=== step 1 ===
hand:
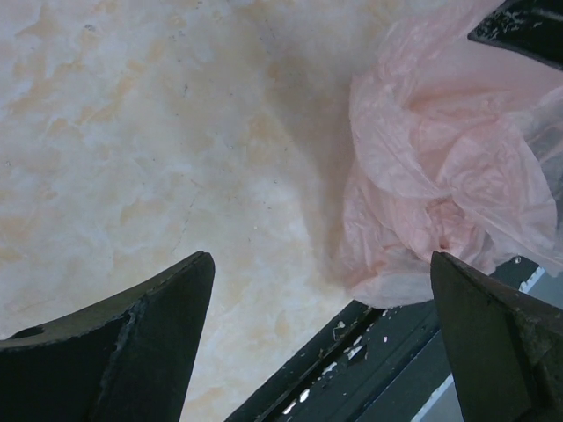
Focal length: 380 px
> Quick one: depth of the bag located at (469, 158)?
27.2 centimetres
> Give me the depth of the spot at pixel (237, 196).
30.8 centimetres
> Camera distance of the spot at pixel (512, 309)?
8.3 centimetres
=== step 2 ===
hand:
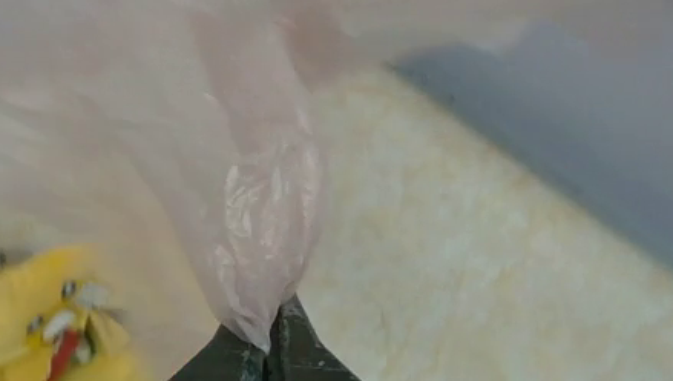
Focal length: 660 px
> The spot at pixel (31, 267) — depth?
57.5 centimetres
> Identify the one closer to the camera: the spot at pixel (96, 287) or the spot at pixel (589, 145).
The spot at pixel (96, 287)
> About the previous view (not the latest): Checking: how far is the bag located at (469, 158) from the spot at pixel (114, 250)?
26.5 centimetres
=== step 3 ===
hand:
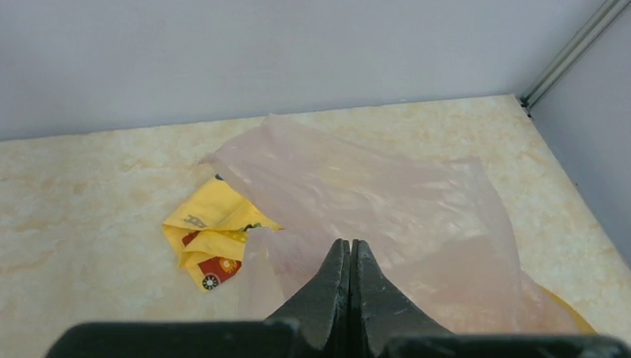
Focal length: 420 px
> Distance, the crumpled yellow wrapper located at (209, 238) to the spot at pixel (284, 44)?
28.8 centimetres
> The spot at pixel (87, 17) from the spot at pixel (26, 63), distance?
9.6 centimetres
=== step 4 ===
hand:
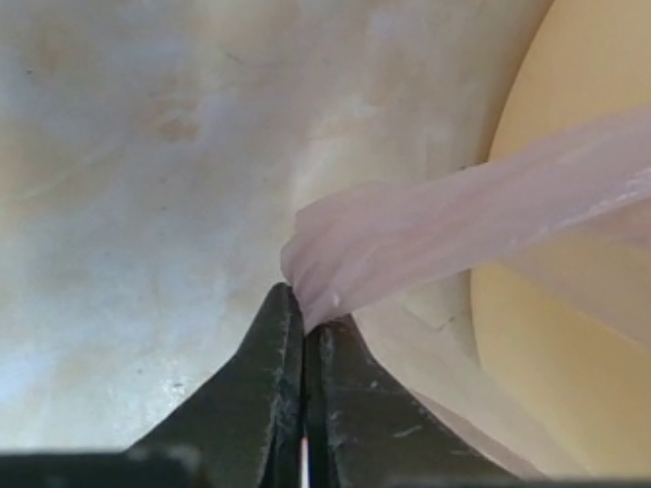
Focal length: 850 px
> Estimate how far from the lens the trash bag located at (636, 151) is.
13.1 centimetres
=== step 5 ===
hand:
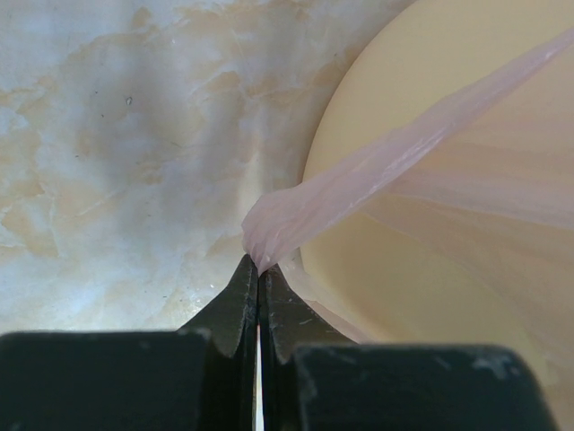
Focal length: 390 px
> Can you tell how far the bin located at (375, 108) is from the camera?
14.9 centimetres
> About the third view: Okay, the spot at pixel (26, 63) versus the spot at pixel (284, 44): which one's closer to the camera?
The spot at pixel (26, 63)
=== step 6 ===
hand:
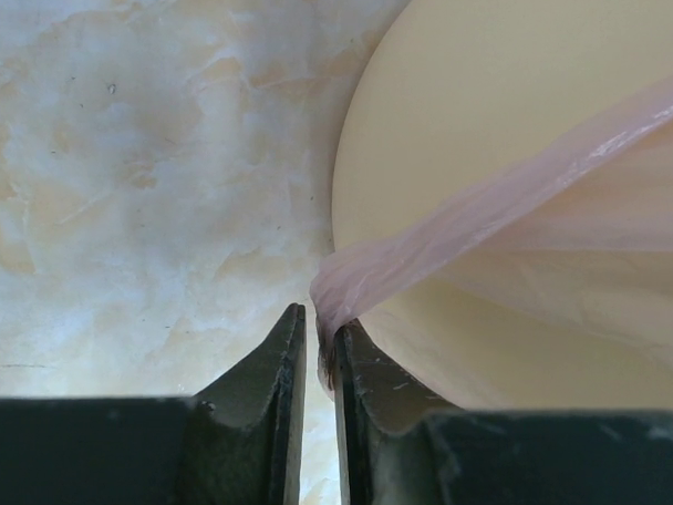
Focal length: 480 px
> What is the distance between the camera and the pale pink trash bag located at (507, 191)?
12.6 centimetres
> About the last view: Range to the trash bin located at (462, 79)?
14.7 centimetres
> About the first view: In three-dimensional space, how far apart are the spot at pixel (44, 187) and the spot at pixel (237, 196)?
12.7 centimetres
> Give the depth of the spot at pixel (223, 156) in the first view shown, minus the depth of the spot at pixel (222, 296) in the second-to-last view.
20.1 centimetres
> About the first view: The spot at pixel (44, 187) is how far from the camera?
26.1 centimetres
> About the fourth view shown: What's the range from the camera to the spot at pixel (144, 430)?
17.2 centimetres
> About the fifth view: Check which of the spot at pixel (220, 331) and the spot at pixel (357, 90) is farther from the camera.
The spot at pixel (357, 90)
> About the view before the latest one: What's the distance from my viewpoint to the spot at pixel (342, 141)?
16.5 centimetres
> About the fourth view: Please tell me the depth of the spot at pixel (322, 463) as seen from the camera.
7.7 centimetres
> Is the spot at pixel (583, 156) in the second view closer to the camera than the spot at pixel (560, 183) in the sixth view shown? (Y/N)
N
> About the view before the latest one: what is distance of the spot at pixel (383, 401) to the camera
3.1 centimetres
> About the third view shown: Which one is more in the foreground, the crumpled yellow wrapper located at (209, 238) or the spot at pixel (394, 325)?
The spot at pixel (394, 325)
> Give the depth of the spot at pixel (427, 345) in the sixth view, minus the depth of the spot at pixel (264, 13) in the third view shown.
-39.6 centimetres
